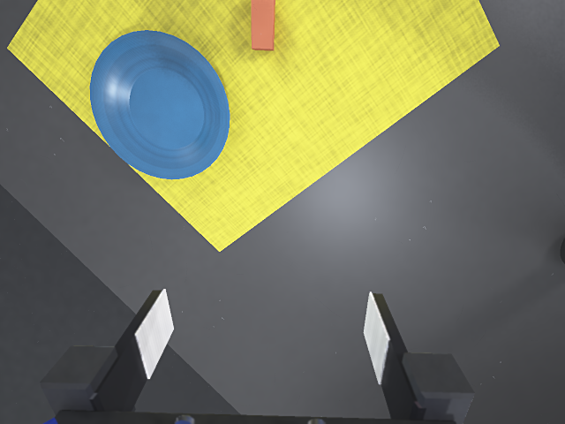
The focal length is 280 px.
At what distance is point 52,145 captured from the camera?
355mm

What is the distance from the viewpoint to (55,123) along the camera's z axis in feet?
1.125

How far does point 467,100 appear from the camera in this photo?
0.310 metres

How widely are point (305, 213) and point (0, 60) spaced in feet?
1.273

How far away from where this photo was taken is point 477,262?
395mm

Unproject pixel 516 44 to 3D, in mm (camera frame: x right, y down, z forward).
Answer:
(236, -168, 286)

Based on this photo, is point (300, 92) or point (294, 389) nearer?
point (300, 92)

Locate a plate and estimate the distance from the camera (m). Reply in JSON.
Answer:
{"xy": [159, 104], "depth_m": 0.322}

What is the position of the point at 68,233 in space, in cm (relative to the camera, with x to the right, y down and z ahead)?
(-30.8, 3.1, 40.9)

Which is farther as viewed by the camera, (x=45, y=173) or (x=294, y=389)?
(x=294, y=389)

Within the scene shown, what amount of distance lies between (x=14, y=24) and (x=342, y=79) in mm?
353

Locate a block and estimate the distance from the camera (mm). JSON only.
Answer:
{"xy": [263, 25], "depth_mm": 275}

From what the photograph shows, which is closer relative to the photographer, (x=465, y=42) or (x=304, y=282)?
(x=465, y=42)

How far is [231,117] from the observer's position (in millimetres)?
328

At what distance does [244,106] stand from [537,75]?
1.019 feet

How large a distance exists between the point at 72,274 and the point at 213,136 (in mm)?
1575

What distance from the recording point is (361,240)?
0.389 metres

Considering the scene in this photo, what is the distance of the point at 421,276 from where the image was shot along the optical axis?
0.409m

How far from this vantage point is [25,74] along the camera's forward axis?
1.054 feet
